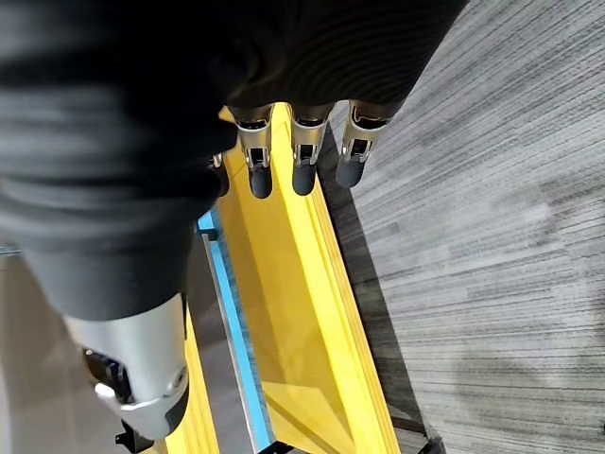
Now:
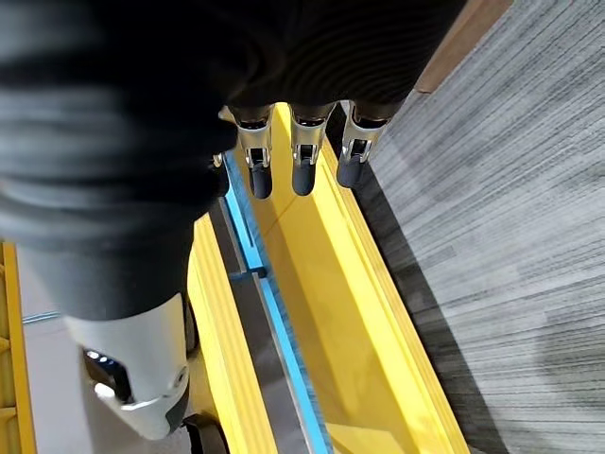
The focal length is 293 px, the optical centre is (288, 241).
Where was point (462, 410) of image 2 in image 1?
[385, 373]
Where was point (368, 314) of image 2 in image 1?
[312, 279]
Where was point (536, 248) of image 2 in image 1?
[468, 230]
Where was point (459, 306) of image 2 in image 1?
[395, 279]
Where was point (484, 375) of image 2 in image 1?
[407, 341]
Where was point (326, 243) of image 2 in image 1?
[280, 207]
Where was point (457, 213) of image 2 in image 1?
[405, 191]
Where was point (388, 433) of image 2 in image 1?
[318, 390]
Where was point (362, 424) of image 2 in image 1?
[295, 382]
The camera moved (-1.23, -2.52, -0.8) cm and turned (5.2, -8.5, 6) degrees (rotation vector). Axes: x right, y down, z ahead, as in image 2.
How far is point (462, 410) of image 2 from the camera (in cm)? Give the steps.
Match in image 1: (385, 373)
Lens distortion: small
Corrected for the turn = (385, 373) rotated by (-5.2, 8.5, -6) degrees = (459, 402)
Shift in y = 402 − 410 = -8 px, too small to triangulate
Depth by eye ≈ 69.6 cm
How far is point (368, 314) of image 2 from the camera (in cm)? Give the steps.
Match in image 1: (312, 279)
Lens distortion: small
Corrected for the turn = (312, 279) rotated by (-5.2, 8.5, -6) degrees = (363, 303)
Shift in y = 303 − 314 = -11 px
Pixels from centre = 303 − 241 = 62 px
Depth = (focal length × move down − pixels from centre × move ahead) / shift = (293 × (-2.52) − 62 × (-0.8)) / (-11) = (-738.36 − (-49.6)) / (-11) = -688.76 / (-11) = 62.6 cm
